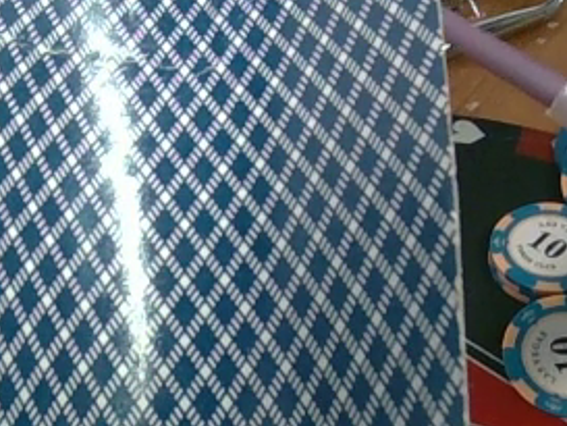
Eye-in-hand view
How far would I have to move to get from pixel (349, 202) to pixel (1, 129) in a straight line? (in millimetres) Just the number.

34

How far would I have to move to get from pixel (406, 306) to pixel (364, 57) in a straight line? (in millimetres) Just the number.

25

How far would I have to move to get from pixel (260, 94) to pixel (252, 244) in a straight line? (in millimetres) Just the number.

16

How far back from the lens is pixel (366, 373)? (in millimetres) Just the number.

73

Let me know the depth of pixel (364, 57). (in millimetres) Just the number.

82

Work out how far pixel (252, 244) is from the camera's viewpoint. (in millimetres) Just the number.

77

